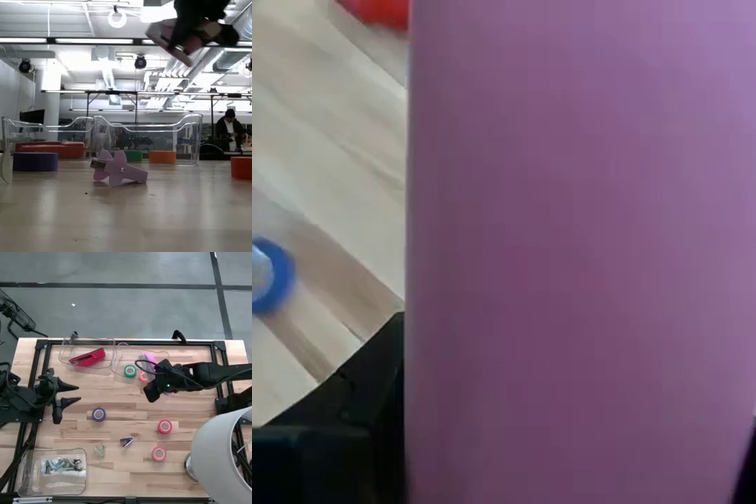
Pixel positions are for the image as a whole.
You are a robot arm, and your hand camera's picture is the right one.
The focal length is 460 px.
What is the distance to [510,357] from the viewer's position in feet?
0.175

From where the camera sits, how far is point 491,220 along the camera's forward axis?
50mm

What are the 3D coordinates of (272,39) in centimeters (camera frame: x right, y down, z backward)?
(-24.2, -22.2, -44.6)

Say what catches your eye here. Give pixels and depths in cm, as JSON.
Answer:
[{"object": "pink stapler", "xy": [622, 239], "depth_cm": 5.1}]

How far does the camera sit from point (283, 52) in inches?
17.25

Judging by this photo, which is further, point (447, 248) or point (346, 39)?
point (346, 39)

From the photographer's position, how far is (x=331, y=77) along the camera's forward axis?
1.376 feet

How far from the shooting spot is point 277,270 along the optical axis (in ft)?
1.107

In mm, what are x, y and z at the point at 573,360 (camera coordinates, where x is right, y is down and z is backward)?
(8, 13, -54)

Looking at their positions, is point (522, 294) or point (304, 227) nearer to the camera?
point (522, 294)

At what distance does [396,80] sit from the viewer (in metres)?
0.409

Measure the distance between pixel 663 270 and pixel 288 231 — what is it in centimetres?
37.7

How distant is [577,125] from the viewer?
4.8 cm

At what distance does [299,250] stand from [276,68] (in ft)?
0.679

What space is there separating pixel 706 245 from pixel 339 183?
0.371 metres

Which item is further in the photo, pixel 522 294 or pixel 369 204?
pixel 369 204

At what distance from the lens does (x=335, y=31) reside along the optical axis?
1.439 ft

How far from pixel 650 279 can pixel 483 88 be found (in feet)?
0.090
